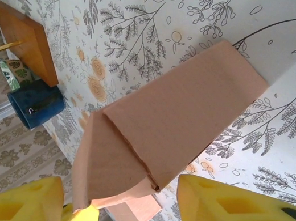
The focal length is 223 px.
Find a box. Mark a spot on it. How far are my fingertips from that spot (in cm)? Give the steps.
Where the fingertips would meet: at (120, 185), depth ≈ 9.3 cm
Box: at (179, 120), depth ≈ 10.8 cm
Forward = object depth − fingertip depth = 10.8 − 9.3 = 1.5 cm
Right of the fingertips ≈ 2.8 cm
Down from the fingertips ≈ -2.7 cm
Straight-line distance = √(forward² + right² + down²) = √(1.5² + 2.8² + (-2.7)²) = 4.2 cm
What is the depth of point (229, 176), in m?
0.202
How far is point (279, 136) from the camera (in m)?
0.148
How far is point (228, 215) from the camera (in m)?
0.060
